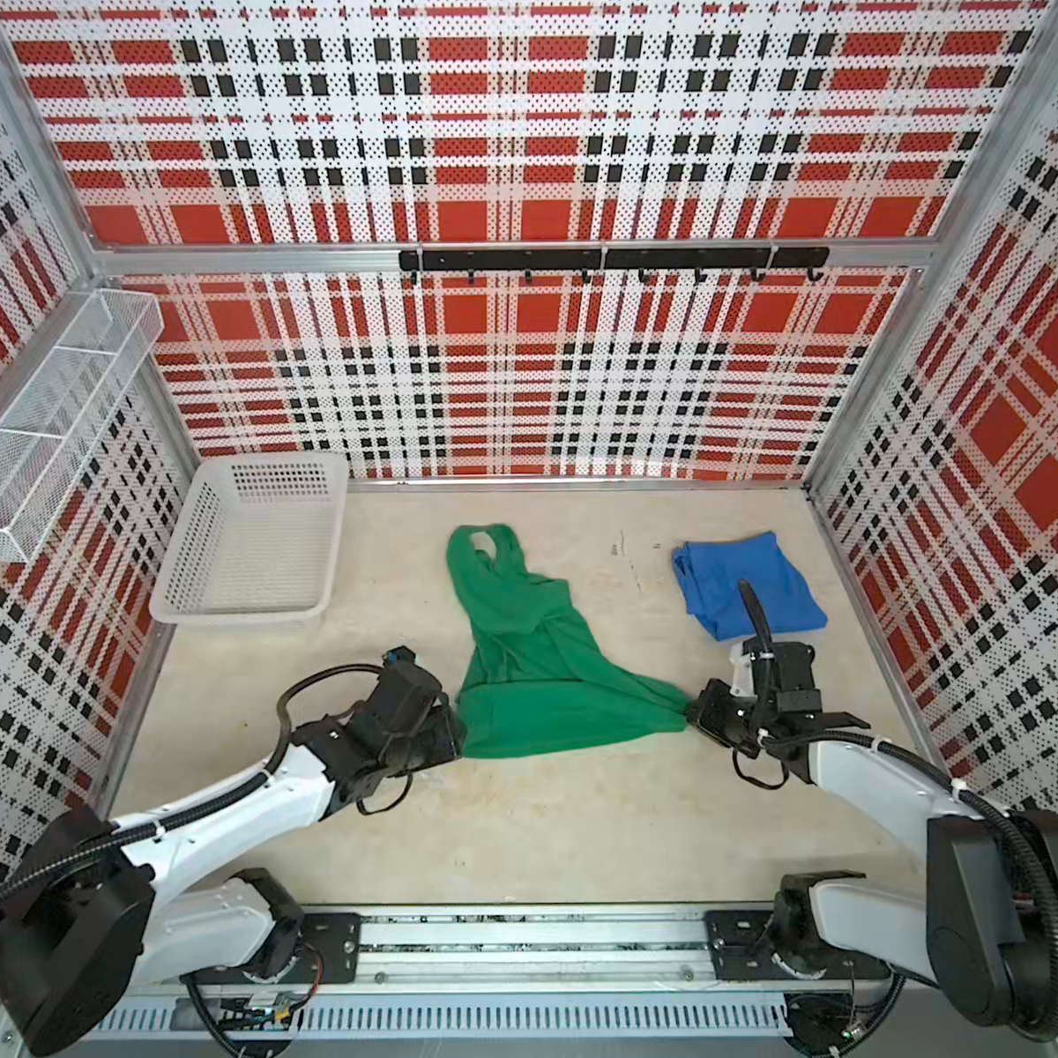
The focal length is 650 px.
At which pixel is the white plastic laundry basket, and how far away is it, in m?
(255, 540), 1.152 m
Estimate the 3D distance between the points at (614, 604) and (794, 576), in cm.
29.8
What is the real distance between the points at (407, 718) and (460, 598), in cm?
41.6
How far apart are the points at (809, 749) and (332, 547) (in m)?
0.700
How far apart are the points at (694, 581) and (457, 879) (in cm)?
58.0
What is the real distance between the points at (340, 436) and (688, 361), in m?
0.634
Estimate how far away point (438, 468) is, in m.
1.279
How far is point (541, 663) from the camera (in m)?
0.981
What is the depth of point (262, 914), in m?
0.625
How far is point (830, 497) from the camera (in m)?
1.240
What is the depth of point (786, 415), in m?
1.168
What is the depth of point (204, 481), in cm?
112.2
